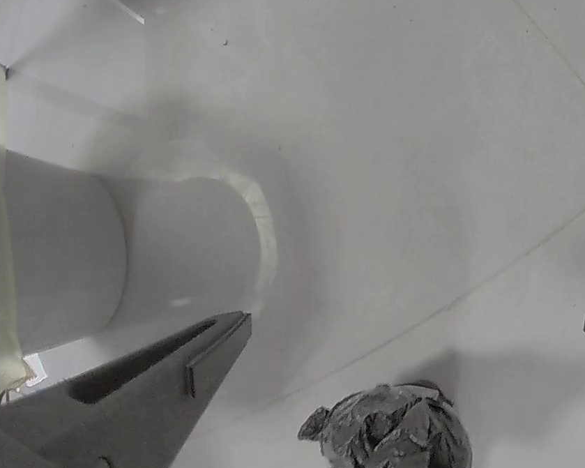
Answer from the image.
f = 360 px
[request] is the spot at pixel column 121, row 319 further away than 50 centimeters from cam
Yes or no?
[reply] no
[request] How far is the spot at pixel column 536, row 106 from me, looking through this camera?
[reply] Close to 23.2 centimeters.
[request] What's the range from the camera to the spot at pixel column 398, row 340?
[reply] It's 28.5 centimeters away.
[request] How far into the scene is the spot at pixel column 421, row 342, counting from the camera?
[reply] Somewhere near 27.8 centimeters.
